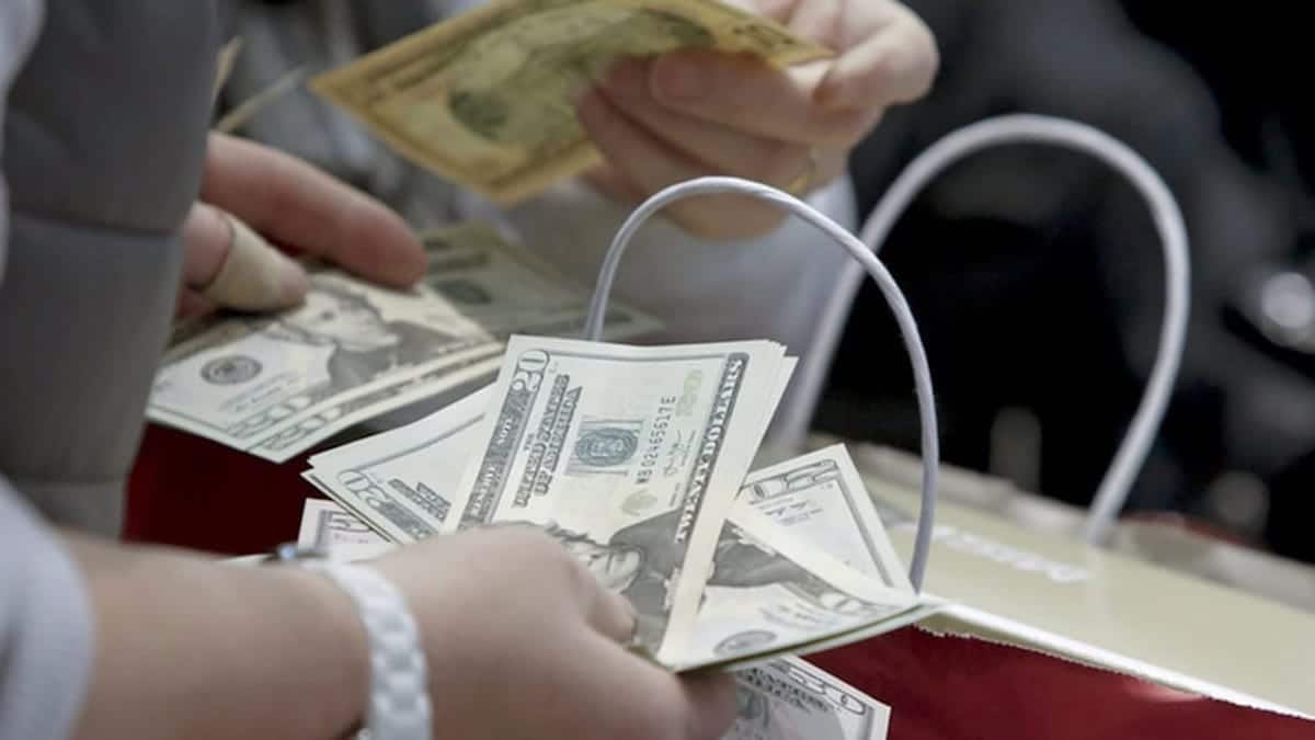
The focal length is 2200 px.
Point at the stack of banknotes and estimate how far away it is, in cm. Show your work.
Location: (651, 514)
Edge pixels: (315, 456), (925, 614)
Span in the image = √((925 − 315)² + (614 − 456)²) = 630 px
Physical span ≈ 17.0 cm
Distance = focal length × physical span / span in the image = 2200 × 17.0 / 630 = 59.4 cm
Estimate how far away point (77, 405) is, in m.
0.581
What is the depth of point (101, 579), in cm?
46.2
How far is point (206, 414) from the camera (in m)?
0.716
